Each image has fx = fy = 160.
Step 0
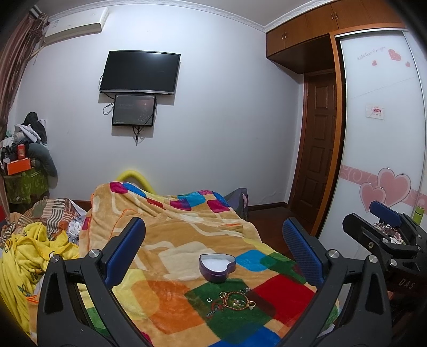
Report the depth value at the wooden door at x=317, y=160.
69.6 inches.

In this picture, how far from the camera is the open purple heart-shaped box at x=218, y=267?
14.3 inches.

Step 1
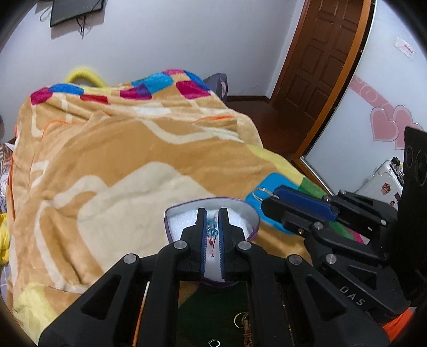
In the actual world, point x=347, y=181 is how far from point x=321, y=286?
46.9 inches.

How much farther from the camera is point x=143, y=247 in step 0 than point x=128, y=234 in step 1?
10.9 inches.

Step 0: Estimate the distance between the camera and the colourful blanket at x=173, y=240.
19.0 inches.

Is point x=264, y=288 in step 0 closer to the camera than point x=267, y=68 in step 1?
Yes.

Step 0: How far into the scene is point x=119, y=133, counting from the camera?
52.0 inches.

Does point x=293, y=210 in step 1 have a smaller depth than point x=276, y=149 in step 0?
Yes.

